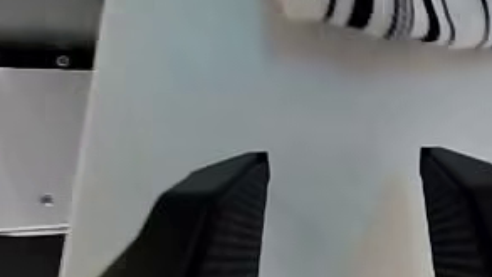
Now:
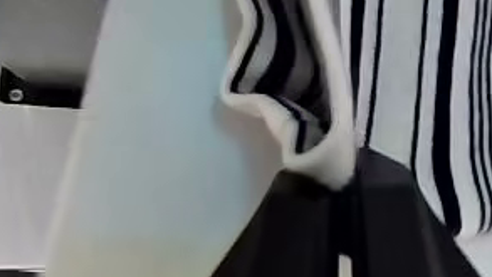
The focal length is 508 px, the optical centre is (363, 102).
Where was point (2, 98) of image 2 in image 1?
out of view
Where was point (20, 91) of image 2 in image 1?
out of view
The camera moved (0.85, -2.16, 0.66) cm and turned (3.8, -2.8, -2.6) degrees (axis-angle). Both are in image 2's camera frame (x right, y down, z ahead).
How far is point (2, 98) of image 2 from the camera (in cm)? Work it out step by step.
Same point in image 1: out of view, so can't triangulate
Depth by eye ≈ 59.4 cm
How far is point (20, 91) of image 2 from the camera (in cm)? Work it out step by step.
Same point in image 1: out of view, so can't triangulate
Depth by eye ≈ 59.8 cm
